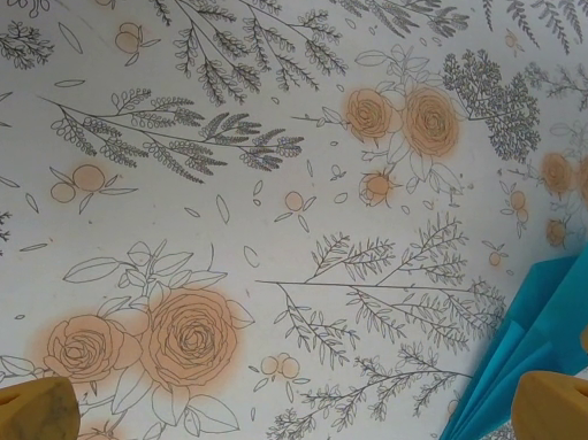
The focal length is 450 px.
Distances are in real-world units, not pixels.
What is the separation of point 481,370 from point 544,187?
0.13m

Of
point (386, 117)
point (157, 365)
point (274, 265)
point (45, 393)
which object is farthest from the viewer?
point (386, 117)

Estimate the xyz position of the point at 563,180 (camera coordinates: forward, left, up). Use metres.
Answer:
(0.301, -0.178, 0.026)

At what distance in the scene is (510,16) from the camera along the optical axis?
29.4cm

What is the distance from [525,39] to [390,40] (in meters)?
0.11

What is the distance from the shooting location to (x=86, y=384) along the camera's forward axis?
0.561 feet

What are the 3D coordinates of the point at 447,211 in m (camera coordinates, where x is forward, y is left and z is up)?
(0.256, -0.086, 0.004)

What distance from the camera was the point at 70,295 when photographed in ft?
0.56

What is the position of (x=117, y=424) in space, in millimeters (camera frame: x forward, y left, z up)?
(174, 69, -81)

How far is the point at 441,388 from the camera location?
24.2 centimetres

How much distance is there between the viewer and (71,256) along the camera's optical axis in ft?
0.57

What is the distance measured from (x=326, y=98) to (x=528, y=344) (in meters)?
0.18

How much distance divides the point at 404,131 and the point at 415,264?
0.07m

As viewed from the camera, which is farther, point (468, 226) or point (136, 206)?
point (468, 226)

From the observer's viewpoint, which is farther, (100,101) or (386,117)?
(386,117)

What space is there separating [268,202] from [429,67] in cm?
12.9

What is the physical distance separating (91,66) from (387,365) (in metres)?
0.19

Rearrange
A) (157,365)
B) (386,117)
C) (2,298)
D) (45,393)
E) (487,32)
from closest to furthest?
(45,393), (2,298), (157,365), (386,117), (487,32)

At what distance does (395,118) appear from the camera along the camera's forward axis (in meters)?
0.25

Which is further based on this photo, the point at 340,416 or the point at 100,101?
the point at 340,416

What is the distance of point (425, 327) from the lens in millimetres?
242

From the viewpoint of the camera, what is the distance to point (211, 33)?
206 mm

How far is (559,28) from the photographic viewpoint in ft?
1.03
